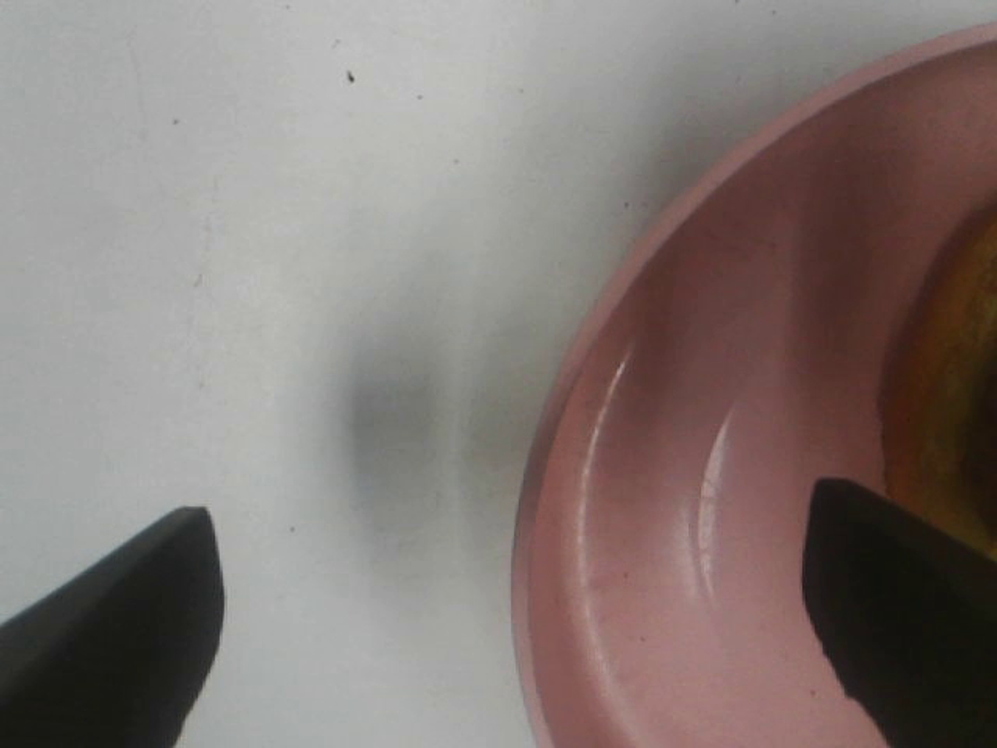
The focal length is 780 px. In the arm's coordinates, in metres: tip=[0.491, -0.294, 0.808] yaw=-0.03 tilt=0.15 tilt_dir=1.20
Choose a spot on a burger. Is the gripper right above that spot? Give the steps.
Burger: at (955, 376)
Where the gripper would land: (481, 429)
Gap right in the picture ≈ 0.105 m
Gap up in the picture ≈ 0.014 m
Picture right, in the arm's axes = (cos(yaw), sin(yaw)) = (cos(-0.03), sin(-0.03)) = (1.000, -0.030)
Picture up, in the arm's axes = (-sin(yaw), cos(yaw)) = (0.030, 1.000)
Move = gap right × picture right + gap up × picture up = 0.105 × (1.000, -0.030) + 0.014 × (0.030, 1.000) = (0.105, 0.011) m
Goal = tip + move = (0.491, -0.294) + (0.105, 0.011) = (0.596, -0.283) m
Length of the move = √(0.105² + 0.011²) = 0.106 m
Lined up (within 0.02 m)? 0.106 ≥ 0.02, so no
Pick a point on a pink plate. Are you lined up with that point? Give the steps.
Pink plate: at (701, 423)
Where the gripper would land: (481, 429)
Gap right in the picture ≈ 0.050 m
Gap up in the picture ≈ 0.002 m
Picture right, in the arm's axes = (cos(yaw), sin(yaw)) = (cos(-0.03), sin(-0.03)) = (1.000, -0.030)
Picture up, in the arm's axes = (-sin(yaw), cos(yaw)) = (0.030, 1.000)
Move = gap right × picture right + gap up × picture up = 0.050 × (1.000, -0.030) + 0.002 × (0.030, 1.000) = (0.050, 0.001) m
Goal = tip + move = (0.491, -0.294) + (0.050, 0.001) = (0.541, -0.293) m
Length of the move = √(0.050² + 0.001²) = 0.050 m
Lined up (within 0.02 m)? 0.050 ≥ 0.02, so no
